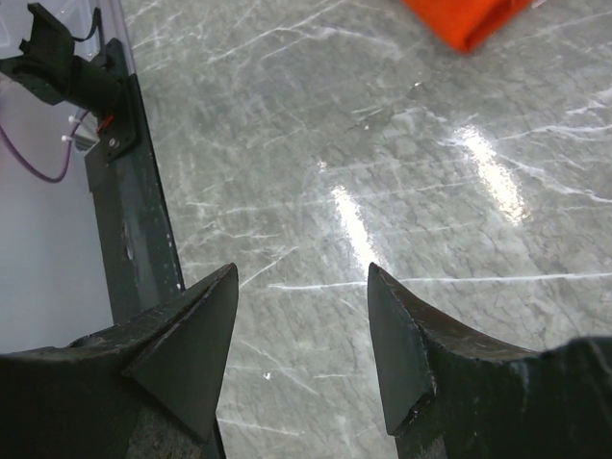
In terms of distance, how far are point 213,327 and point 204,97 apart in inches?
15.98

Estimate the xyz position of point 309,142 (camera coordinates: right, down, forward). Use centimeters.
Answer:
(0.3, -8.5, 37.1)

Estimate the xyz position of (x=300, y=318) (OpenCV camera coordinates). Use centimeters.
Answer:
(-0.5, 8.1, 34.3)

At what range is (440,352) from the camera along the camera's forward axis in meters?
0.07

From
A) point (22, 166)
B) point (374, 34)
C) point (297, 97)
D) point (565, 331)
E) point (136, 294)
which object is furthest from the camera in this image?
point (22, 166)

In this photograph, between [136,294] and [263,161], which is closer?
[263,161]

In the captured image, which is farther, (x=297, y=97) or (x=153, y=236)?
(x=153, y=236)

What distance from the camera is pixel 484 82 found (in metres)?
0.30

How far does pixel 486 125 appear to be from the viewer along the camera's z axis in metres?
0.29

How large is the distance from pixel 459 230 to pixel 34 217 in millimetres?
647

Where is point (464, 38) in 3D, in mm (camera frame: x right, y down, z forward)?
(125, -151, 293)

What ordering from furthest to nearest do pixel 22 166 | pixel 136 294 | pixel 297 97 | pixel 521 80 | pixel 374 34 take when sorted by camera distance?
pixel 22 166 → pixel 136 294 → pixel 297 97 → pixel 374 34 → pixel 521 80

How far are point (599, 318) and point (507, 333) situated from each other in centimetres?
5.5

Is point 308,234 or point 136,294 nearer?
point 308,234

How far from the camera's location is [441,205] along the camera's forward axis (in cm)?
29.7

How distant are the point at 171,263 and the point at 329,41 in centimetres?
29.5

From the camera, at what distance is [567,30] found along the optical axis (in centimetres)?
27.2

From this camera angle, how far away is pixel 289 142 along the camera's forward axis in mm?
384

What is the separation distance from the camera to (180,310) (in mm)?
97

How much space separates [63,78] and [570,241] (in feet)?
1.80

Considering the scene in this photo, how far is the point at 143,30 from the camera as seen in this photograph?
1.825ft

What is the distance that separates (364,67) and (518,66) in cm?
13.2

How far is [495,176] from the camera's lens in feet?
0.92
